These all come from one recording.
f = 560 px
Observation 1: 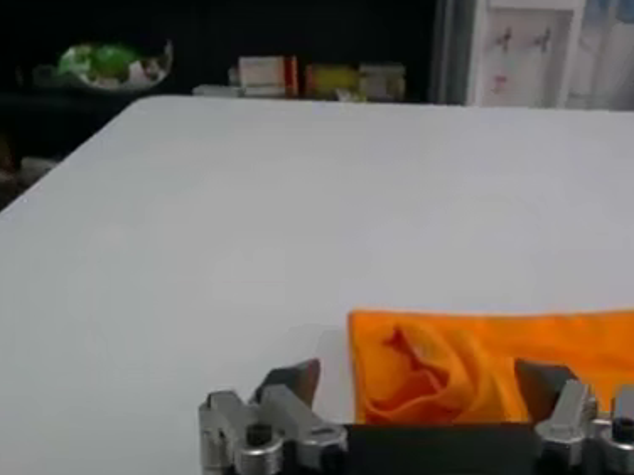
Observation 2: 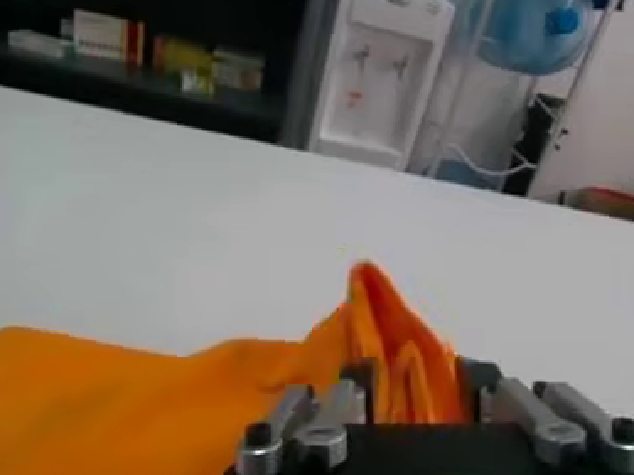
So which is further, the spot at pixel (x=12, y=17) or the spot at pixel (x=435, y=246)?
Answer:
The spot at pixel (x=12, y=17) is the more distant one.
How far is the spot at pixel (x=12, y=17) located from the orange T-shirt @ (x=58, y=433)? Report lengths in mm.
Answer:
I get 1811mm.
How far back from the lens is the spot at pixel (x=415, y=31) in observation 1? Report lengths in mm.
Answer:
Its depth is about 1767mm.
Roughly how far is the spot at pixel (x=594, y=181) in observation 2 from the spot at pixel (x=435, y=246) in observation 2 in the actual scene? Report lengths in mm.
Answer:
1919mm or so.
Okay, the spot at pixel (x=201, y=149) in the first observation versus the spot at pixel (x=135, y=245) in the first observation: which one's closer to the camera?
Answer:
The spot at pixel (x=135, y=245) in the first observation is the nearer one.
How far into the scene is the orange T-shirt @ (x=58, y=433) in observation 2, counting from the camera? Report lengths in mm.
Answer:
Close to 244mm.
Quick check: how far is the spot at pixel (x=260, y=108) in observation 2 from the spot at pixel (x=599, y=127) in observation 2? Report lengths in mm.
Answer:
The distance is about 1270mm.
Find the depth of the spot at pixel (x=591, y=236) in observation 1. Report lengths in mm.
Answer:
Its depth is about 364mm.
